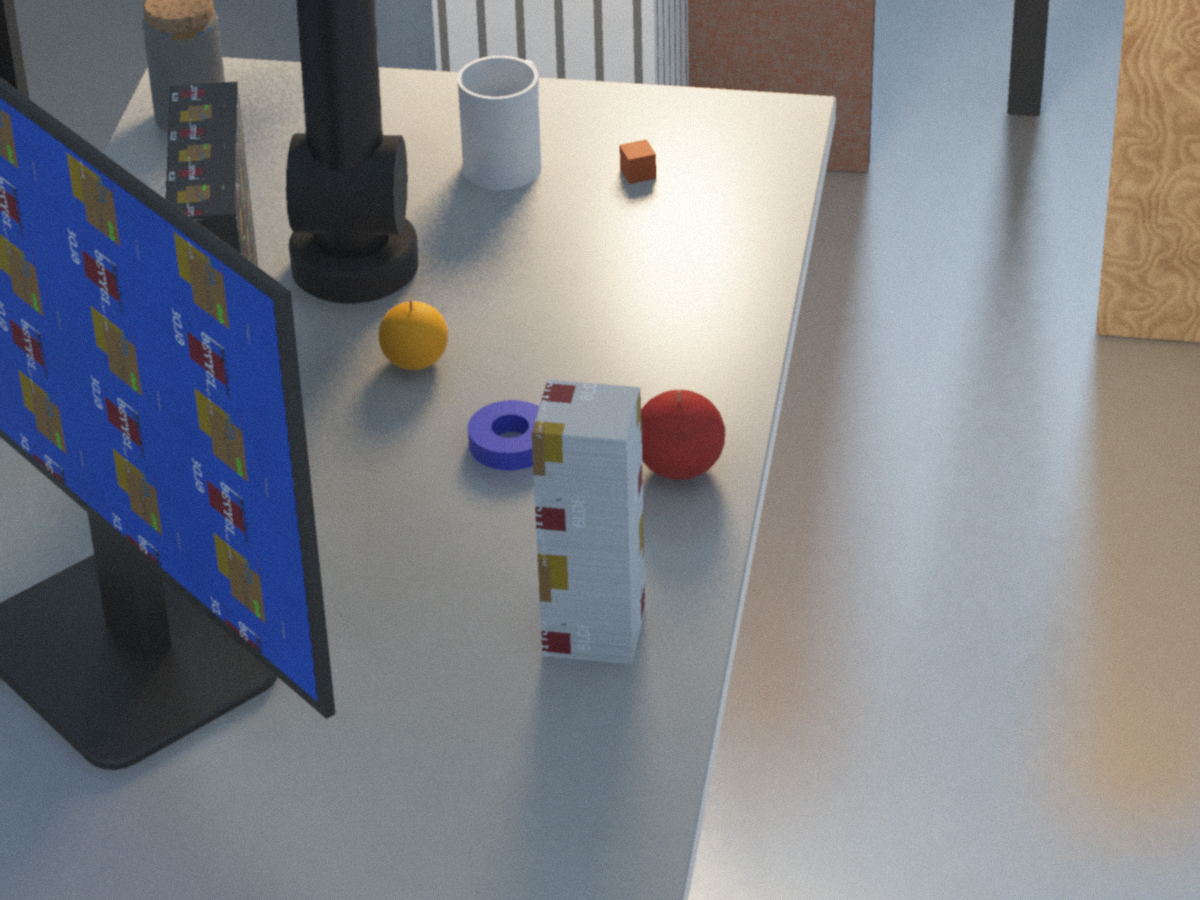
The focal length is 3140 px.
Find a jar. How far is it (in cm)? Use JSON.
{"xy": [180, 48], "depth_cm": 297.0}
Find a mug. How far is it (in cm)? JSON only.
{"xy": [500, 122], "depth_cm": 290.7}
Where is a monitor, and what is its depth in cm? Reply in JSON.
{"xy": [152, 454], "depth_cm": 222.4}
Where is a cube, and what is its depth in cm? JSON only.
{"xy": [638, 161], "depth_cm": 294.3}
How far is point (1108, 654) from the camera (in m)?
3.814
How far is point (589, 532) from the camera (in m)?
2.356
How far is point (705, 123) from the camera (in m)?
3.035
